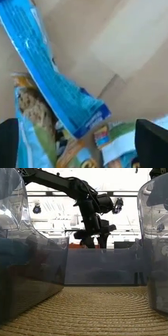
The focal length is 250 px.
Can you tell if the point at column 0, row 165 is closer to the camera than the point at column 96, row 109?
Yes.
is the point at column 144, row 39 closer than 30cm to the camera
Yes.
How far away from the viewer does the point at column 99, row 83 sit?
20.6cm.
Now find how far the point at column 130, row 31 is from the point at column 99, row 154.
10.1cm.
